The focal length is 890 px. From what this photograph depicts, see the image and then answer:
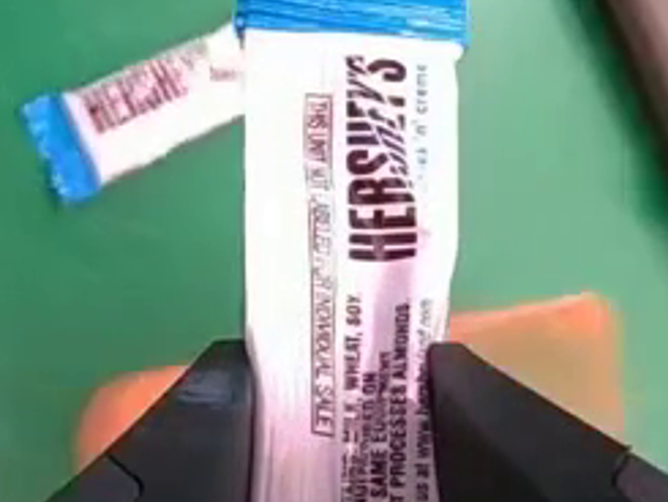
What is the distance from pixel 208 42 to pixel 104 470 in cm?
24.3

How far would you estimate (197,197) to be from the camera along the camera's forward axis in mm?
298

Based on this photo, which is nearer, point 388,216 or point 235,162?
point 388,216

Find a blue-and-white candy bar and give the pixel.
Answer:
(342, 274)

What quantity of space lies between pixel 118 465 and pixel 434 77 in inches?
2.52

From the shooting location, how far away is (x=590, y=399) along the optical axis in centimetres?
32.3

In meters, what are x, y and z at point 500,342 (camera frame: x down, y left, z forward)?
(0.030, -0.054, 0.299)

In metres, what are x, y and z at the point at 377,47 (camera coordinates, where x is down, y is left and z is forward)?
(-0.025, -0.005, 0.112)

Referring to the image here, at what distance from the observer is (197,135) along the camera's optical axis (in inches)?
11.57

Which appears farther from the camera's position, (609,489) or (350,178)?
(350,178)

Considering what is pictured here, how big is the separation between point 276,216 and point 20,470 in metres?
0.188

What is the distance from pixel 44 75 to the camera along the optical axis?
0.875 feet

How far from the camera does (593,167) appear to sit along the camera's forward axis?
0.428m

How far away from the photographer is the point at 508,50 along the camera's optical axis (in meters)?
0.396

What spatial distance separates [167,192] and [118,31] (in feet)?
0.178

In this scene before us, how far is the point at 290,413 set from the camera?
10.1 cm

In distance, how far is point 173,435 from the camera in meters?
0.078

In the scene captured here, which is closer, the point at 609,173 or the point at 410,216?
the point at 410,216
